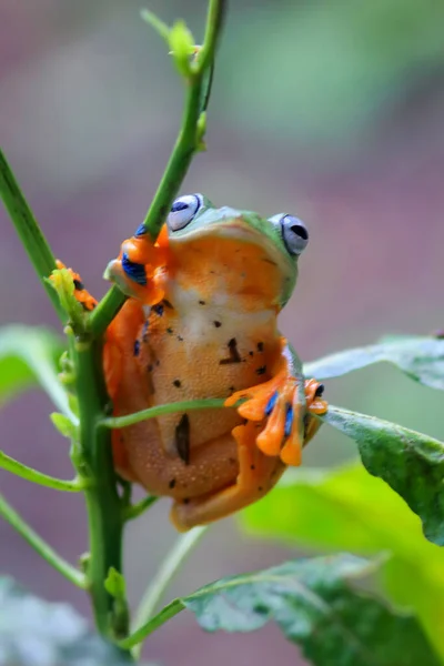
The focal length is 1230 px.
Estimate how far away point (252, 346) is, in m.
0.228
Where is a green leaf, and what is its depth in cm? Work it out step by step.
Pixel: (315, 613)
Opposite edges: (182, 599), (424, 637)
Apparent size = √((424 − 182)² + (637 − 599)²) = 245 px
Real size ≈ 4.7 cm
Depth = focal length × real size / apparent size = 1230 × 4.7 / 245 = 23.6 cm
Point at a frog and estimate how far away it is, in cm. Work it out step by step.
Pixel: (209, 357)
Opposite edges: (205, 198), (209, 521)
Apparent size = √((209 − 205)² + (521 − 198)²) = 323 px
Real size ≈ 5.9 cm
Depth = focal length × real size / apparent size = 1230 × 5.9 / 323 = 22.5 cm
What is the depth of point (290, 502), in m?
0.309
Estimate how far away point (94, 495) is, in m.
0.228
